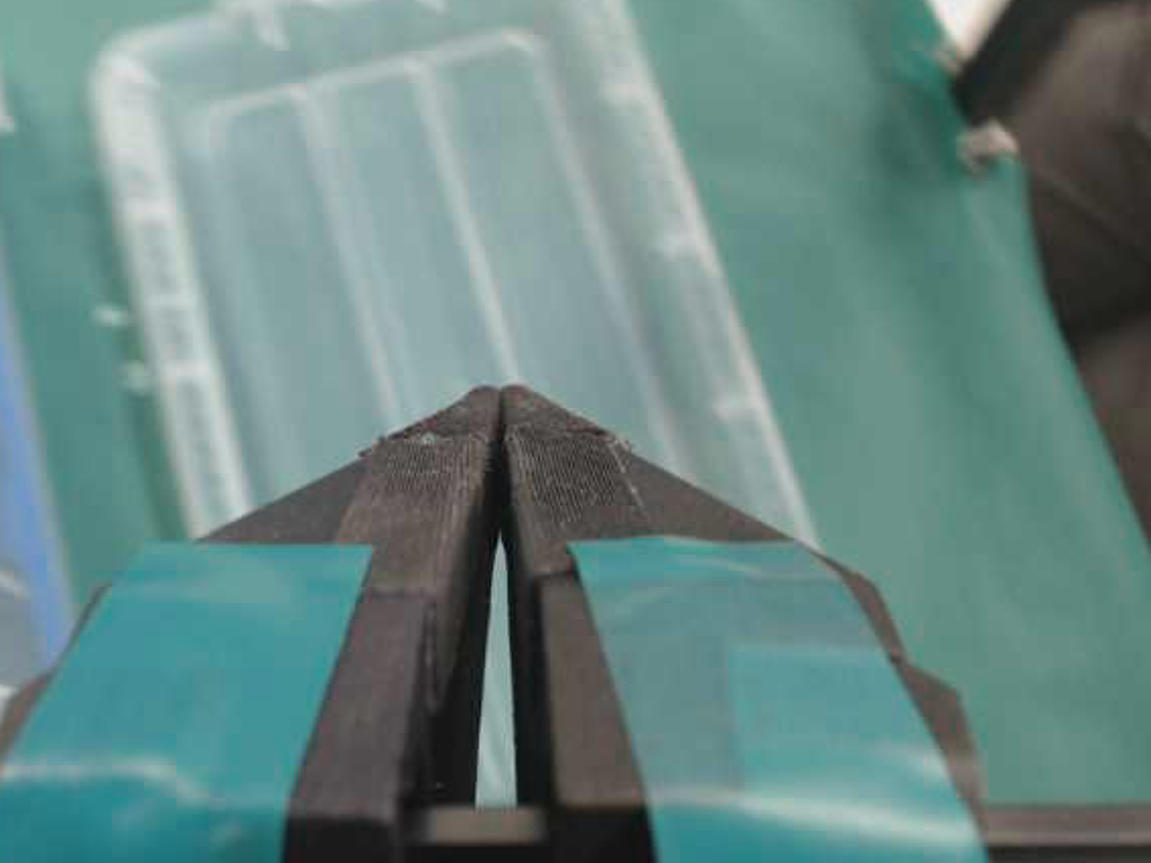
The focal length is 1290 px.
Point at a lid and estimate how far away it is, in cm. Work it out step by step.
Position in the image: (419, 234)
Edge pixels: (146, 350), (703, 216)
Span in the image = √((703 − 146)² + (350 − 216)²) = 573 px
Physical span ≈ 20.2 cm
Depth = focal length × physical span ÷ span in the image = 1290 × 20.2 ÷ 573 = 45.5 cm
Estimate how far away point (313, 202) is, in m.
0.470
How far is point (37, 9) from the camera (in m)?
0.491
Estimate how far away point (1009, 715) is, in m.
0.427
